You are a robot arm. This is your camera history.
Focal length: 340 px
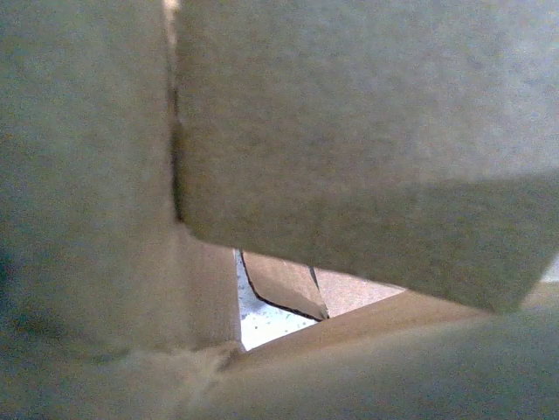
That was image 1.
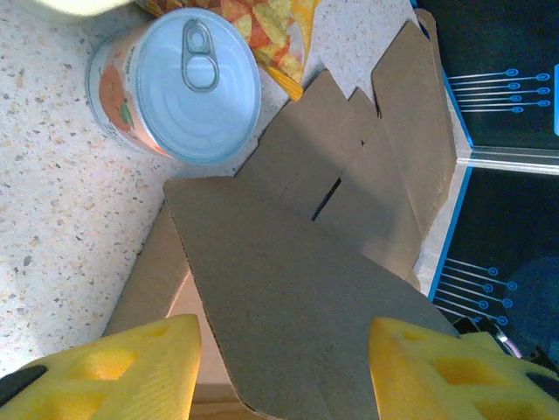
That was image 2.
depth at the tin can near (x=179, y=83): 162 millimetres
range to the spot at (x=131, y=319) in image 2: 209 millimetres
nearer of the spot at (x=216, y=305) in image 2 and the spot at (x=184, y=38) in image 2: the spot at (x=216, y=305) in image 2
